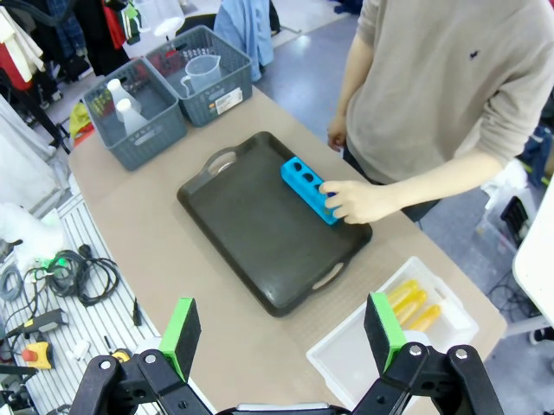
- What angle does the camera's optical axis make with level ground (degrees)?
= 64
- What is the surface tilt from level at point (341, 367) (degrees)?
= 2
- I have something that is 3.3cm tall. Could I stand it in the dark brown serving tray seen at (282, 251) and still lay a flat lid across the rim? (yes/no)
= No
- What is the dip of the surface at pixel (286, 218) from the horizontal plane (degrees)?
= 0
